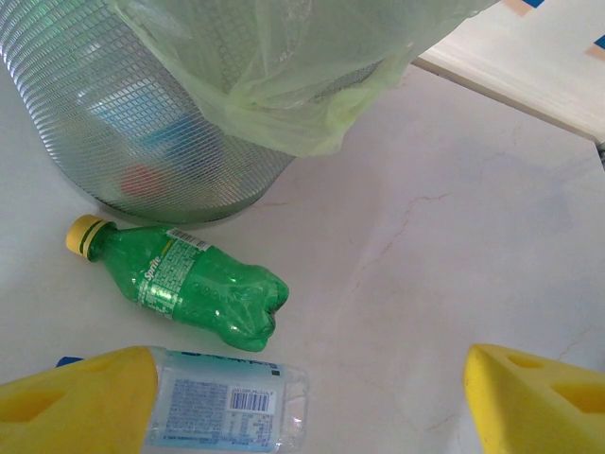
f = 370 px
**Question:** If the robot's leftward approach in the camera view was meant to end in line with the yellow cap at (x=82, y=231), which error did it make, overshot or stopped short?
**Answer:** stopped short

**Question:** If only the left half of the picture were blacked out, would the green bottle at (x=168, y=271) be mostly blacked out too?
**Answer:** yes

